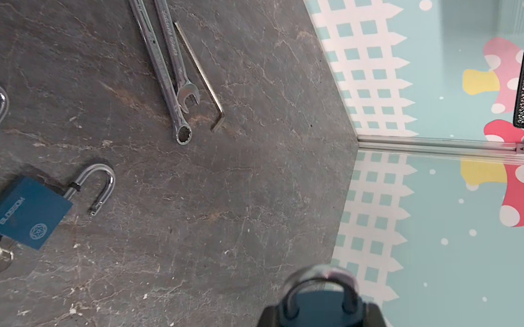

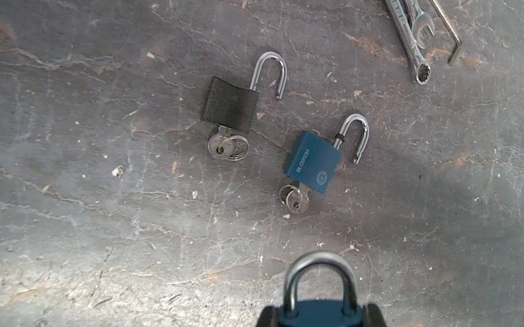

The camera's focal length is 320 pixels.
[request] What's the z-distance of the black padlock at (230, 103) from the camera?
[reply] 0.211 meters, roughly.
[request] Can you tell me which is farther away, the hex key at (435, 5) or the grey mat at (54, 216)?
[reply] The hex key is further.
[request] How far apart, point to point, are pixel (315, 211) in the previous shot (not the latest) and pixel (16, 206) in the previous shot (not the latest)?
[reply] Estimated: 0.489 meters.
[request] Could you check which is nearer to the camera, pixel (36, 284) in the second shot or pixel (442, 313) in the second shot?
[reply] Pixel (36, 284) in the second shot is closest.
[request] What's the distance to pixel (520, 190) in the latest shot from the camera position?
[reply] I'd say 0.358 meters.
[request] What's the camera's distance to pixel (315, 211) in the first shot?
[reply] Estimated at 0.639 meters.
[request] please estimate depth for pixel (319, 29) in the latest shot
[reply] Estimated at 0.238 meters.
